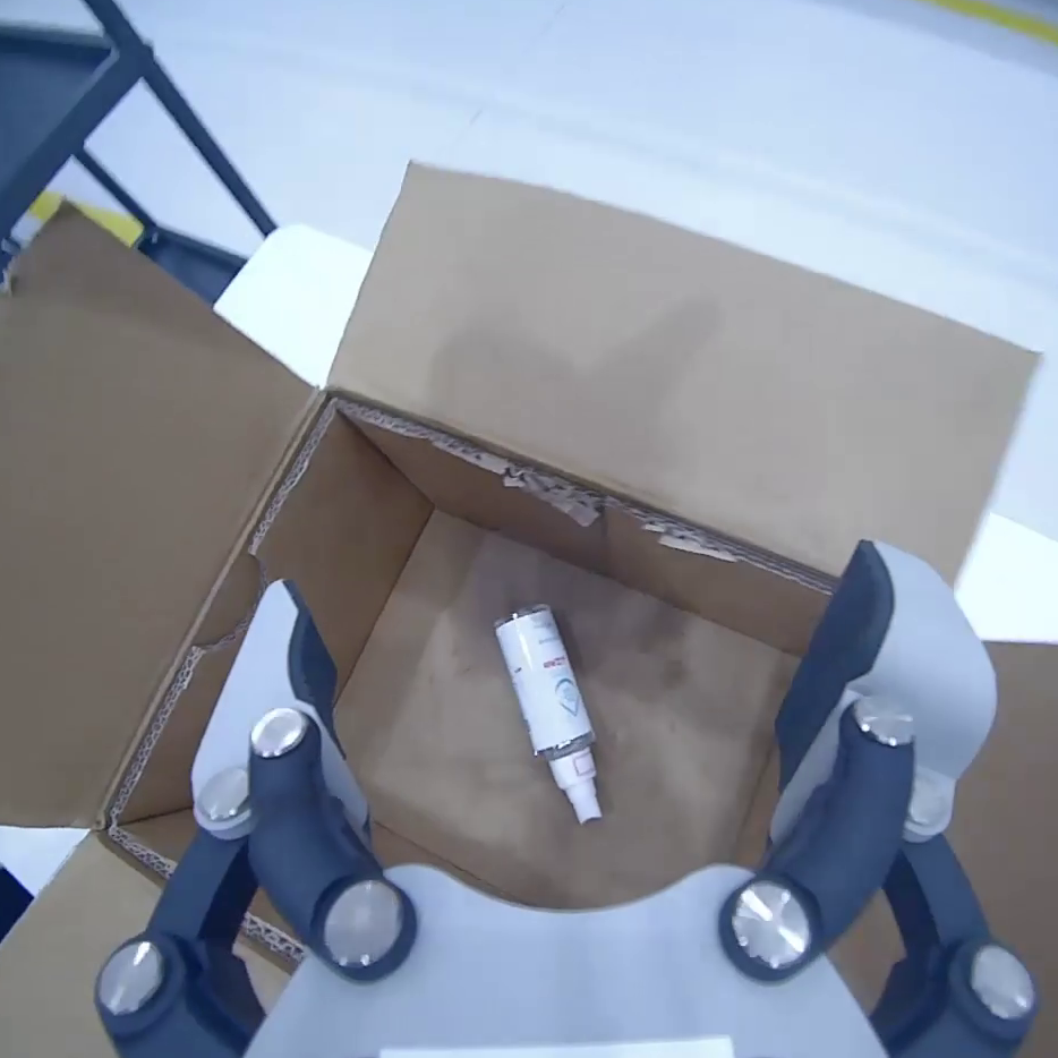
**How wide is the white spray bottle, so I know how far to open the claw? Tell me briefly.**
About 3.7 cm.

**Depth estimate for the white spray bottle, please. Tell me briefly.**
33.7 cm, roughly.

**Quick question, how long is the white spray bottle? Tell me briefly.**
Probably 13.5 cm.

